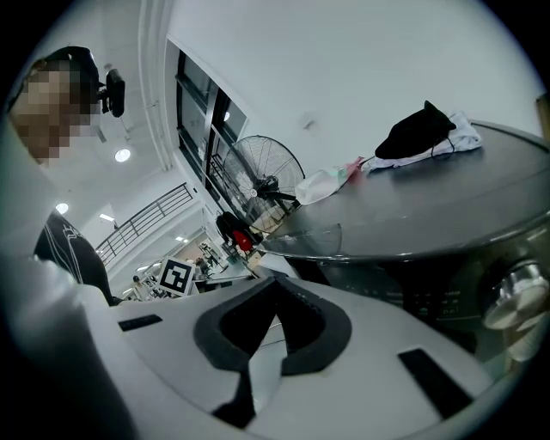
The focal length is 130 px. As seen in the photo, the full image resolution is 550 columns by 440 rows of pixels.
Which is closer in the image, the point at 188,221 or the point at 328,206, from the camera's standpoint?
the point at 328,206

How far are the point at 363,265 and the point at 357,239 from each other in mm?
34

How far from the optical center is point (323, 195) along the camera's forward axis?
1.262 ft

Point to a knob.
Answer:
(516, 289)

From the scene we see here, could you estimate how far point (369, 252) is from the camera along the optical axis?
104mm

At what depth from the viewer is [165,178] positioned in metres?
4.308

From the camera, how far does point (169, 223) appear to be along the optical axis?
4.254 meters

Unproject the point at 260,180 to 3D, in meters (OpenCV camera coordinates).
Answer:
(-0.117, -0.287, 0.979)

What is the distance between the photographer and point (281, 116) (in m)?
0.831

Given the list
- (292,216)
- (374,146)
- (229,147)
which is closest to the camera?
(292,216)

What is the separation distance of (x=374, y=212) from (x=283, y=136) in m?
1.012

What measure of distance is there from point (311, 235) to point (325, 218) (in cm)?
5.2

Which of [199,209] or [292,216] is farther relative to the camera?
[199,209]

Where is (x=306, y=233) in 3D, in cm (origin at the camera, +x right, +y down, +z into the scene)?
(5.9, 3.2, 24.9)

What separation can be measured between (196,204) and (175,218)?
99.3 cm

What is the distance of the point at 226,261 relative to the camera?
183.11 inches

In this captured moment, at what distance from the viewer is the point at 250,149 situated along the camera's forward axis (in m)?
0.871

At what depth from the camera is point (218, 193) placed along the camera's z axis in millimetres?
3509
